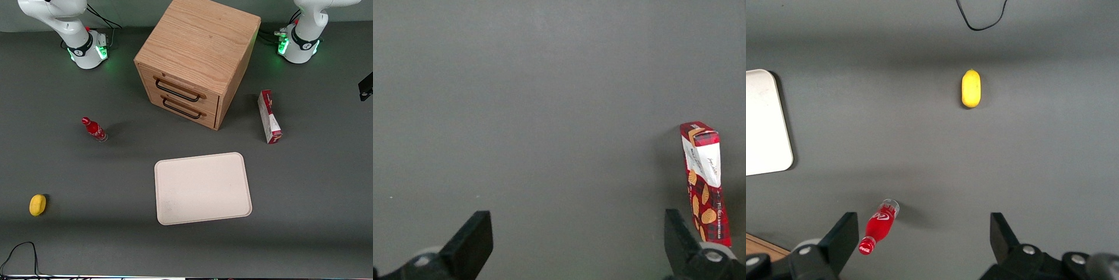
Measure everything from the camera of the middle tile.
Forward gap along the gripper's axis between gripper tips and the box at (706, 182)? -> 33.2 cm
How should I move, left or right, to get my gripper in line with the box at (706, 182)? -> Right
